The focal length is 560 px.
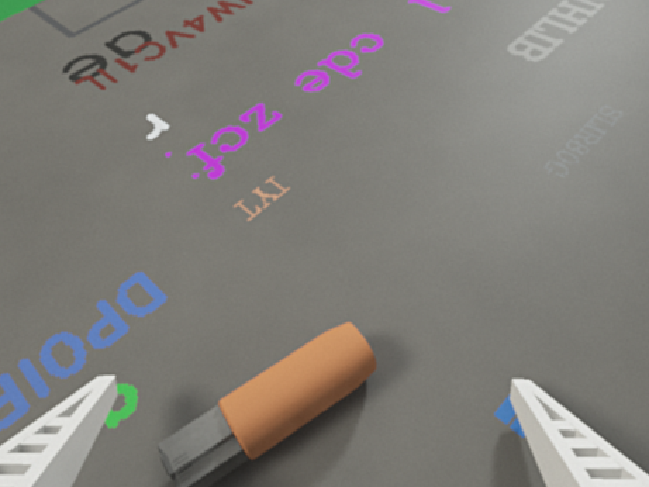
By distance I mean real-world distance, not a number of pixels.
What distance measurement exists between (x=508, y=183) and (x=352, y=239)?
0.168ft

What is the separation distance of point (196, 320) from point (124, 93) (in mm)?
112

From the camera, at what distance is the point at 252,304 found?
0.503 ft

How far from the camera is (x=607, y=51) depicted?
201mm

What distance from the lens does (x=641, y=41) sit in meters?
0.202

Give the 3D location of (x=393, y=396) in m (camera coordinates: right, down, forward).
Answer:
(0.016, 0.036, 0.134)

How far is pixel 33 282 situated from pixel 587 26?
21.5 cm

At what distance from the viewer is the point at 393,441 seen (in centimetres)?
12.8

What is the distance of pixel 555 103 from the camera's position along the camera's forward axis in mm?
188

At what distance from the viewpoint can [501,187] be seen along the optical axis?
168 millimetres

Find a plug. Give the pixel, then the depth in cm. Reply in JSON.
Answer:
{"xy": [266, 408], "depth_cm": 12.1}

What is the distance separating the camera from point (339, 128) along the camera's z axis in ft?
0.630

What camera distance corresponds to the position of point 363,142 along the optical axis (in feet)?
0.612

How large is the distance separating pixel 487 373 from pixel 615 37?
148 millimetres

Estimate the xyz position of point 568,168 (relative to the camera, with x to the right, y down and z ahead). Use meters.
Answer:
(0.075, -0.023, 0.170)
